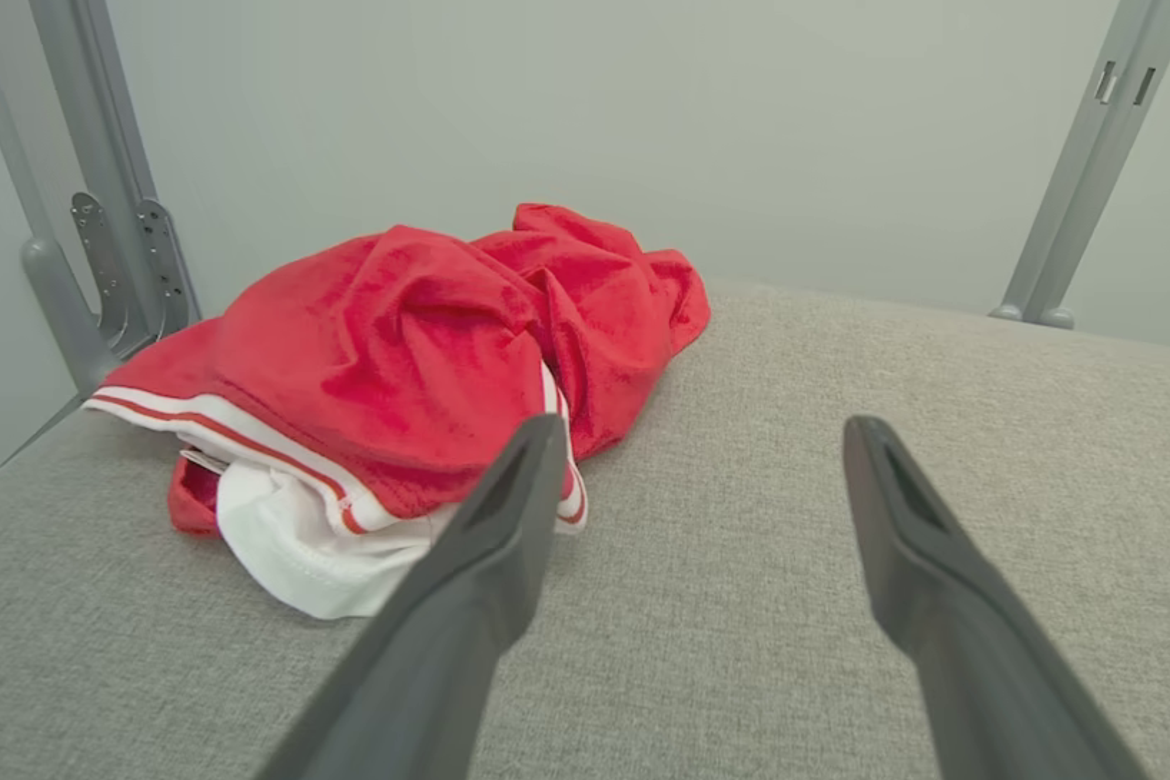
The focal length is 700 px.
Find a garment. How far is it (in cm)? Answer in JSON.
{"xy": [355, 388], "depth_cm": 22.5}
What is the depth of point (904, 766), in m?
0.186
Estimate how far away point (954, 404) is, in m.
0.326
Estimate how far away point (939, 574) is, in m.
0.081
